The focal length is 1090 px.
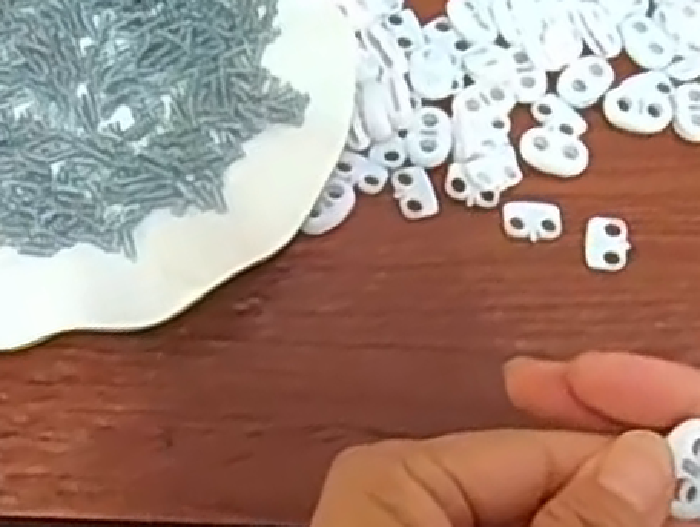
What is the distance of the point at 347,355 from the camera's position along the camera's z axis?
339 millimetres

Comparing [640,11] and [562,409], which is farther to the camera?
[640,11]

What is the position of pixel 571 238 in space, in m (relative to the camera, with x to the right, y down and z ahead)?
(0.071, -0.008, 0.364)

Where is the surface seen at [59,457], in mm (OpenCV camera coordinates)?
(-84, 56, 315)

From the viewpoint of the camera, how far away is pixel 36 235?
1.077 feet

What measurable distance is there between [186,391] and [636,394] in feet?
0.430

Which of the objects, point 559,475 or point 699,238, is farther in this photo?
point 699,238

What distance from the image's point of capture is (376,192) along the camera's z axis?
0.361 meters

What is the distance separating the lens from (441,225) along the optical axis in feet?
1.185

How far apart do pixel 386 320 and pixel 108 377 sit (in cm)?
8.7

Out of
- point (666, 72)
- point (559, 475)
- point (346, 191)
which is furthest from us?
point (666, 72)

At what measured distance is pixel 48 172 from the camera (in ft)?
1.121

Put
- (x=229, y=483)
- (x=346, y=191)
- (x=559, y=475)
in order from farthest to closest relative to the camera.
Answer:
(x=346, y=191) → (x=229, y=483) → (x=559, y=475)

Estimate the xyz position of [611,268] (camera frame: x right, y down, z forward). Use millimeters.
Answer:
(83, 1, 360)

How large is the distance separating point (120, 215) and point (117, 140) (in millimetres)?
29

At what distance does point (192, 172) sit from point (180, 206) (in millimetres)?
13

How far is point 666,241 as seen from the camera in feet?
1.200

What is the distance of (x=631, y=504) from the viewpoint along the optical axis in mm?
249

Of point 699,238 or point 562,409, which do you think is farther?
point 699,238

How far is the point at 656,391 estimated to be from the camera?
262 mm

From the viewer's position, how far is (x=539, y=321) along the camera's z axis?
1.150ft

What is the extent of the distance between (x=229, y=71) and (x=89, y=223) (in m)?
0.072

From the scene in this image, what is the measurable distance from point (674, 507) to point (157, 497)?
13.8 cm
